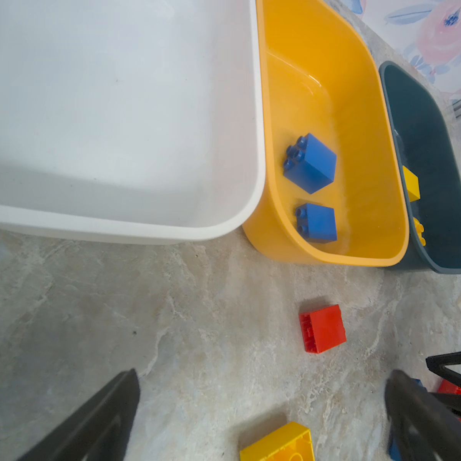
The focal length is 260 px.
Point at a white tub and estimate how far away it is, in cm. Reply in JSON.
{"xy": [81, 114], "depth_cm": 16.8}
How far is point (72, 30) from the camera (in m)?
0.18
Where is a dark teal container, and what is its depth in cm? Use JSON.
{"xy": [448, 255], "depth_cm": 34.8}
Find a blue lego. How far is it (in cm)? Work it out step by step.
Position in the image: (309, 165)
Edge pixels: (289, 147), (331, 183)
Apparent span = √((331 - 289)² + (183 - 147)²) = 55 px
Actual span ≈ 5.3 cm
Depth = focal length · actual span / apparent span = 260 · 5.3 / 55 = 25.1 cm
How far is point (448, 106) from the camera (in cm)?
65.3
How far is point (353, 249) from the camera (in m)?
0.27
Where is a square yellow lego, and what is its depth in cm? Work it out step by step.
Position in the image: (417, 196)
Edge pixels: (409, 170), (415, 200)
Apparent span = √((415 - 409)² + (200 - 170)²) = 31 px
Actual span ≈ 3.9 cm
Depth = focal length · actual span / apparent span = 260 · 3.9 / 31 = 32.7 cm
